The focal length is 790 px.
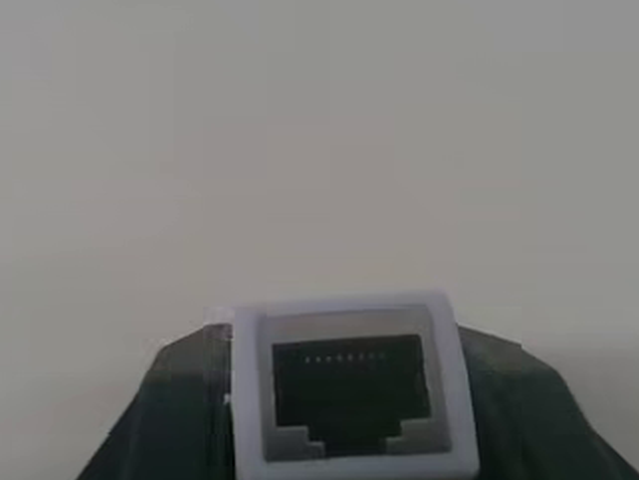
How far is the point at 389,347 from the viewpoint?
0.074 meters

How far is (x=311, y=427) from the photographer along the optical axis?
0.072m

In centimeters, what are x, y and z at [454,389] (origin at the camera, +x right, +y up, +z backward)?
(1.2, -1.4, -7.2)

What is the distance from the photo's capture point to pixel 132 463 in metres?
0.064

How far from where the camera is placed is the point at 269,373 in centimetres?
7.2

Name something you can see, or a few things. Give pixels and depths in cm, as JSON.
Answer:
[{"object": "white coupler", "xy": [347, 427], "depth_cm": 7.2}]

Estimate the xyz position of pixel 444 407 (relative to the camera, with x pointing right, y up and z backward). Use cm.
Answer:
(1.1, -1.5, -7.1)

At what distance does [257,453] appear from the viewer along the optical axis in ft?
0.224

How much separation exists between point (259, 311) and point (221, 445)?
0.014 m

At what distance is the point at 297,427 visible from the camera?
0.071 meters

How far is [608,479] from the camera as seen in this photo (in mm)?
64

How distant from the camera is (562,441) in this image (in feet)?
0.219
